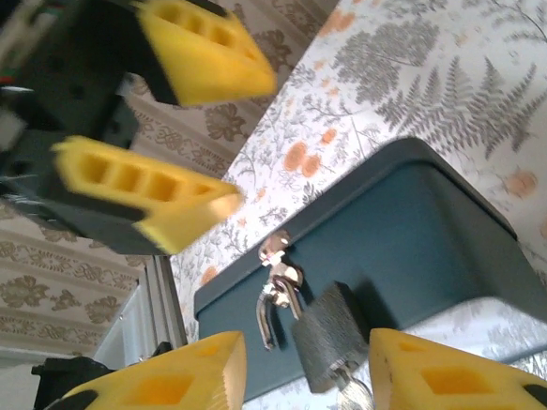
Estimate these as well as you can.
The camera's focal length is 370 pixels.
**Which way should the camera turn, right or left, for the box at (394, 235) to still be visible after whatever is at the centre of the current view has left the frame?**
right

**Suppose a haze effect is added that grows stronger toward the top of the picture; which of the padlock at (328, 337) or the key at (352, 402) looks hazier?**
the padlock

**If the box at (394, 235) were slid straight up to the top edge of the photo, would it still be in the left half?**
no

